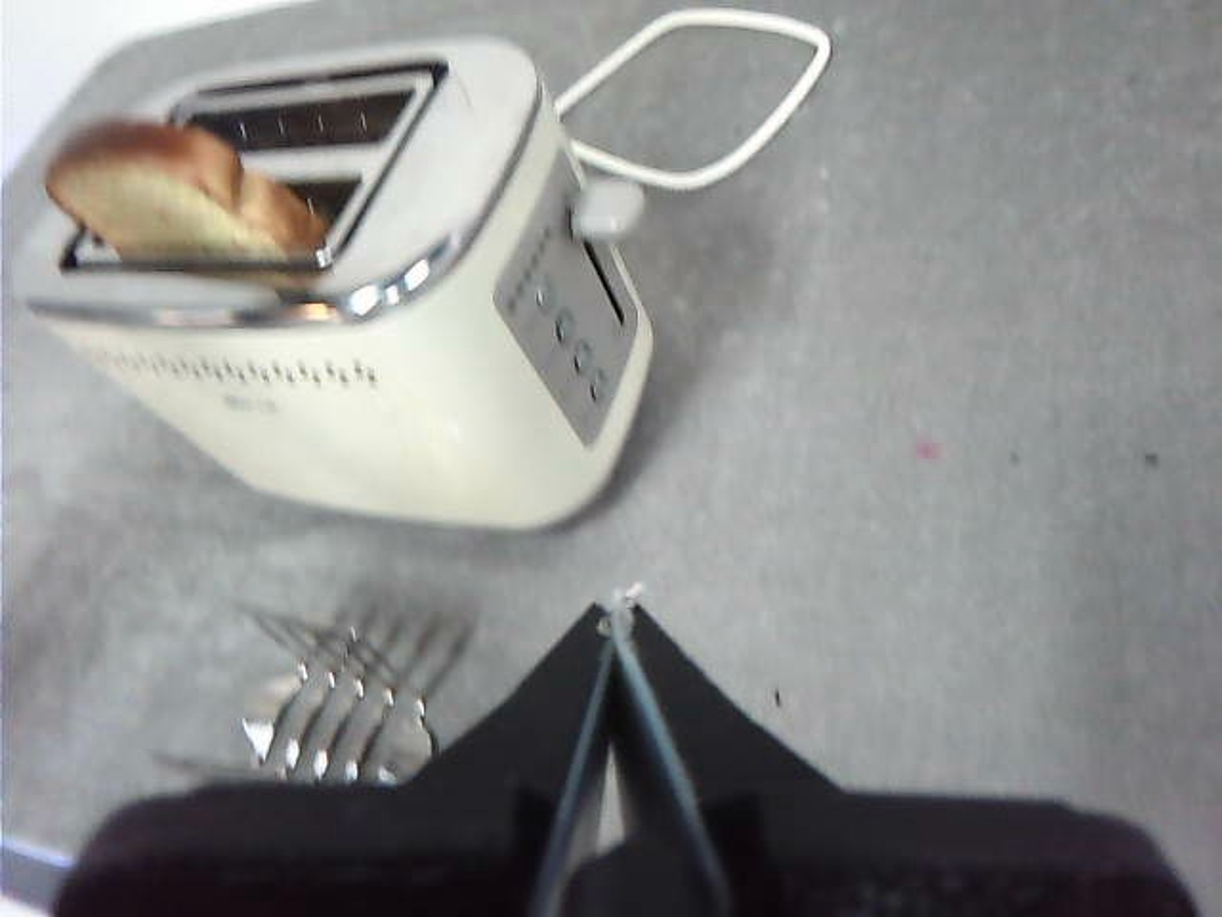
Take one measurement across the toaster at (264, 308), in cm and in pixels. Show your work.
Real span ≈ 25.5 cm
Opposite edges: (56, 333), (623, 267)
Span in pixels = √((623 - 56)² + (333 - 267)²) = 571 px
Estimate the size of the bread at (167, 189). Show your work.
Real span ≈ 9.2 cm
Opposite edges: (46, 188), (291, 191)
Span in pixels = √((291 - 46)² + (191 - 188)²) = 245 px
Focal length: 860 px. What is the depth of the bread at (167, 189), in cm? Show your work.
Depth = focal length × real span / span in pixels = 860 × 9.2 / 245 = 32.3 cm
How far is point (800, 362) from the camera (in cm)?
45.0
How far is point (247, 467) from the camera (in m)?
0.460
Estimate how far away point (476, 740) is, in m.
0.088
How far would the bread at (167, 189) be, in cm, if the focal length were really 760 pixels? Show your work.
Depth = focal length × real span / span in pixels = 760 × 9.2 / 245 = 28.5 cm
